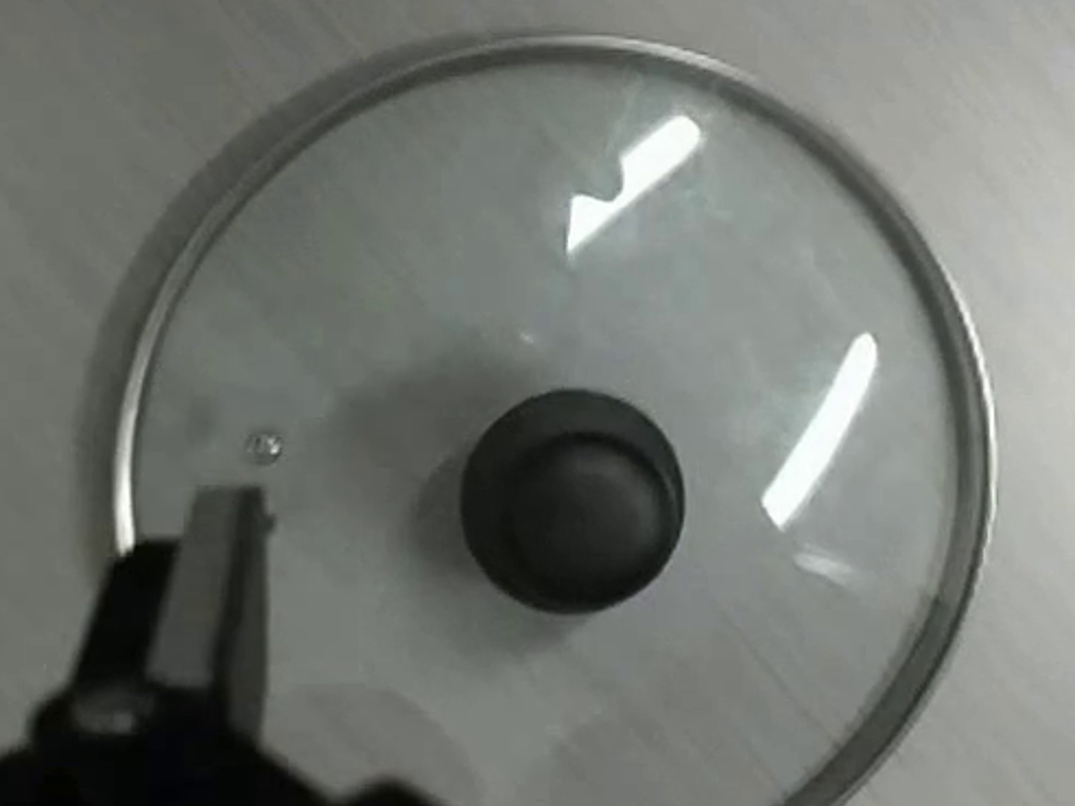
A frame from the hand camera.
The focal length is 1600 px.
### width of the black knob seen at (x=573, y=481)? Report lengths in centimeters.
Something like 5.7 centimeters.

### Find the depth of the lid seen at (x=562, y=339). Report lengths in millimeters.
453 millimeters, roughly.

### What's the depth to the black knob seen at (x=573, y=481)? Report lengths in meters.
Depth: 0.401 meters.

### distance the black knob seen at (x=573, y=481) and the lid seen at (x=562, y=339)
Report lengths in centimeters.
approx 6.4 centimeters

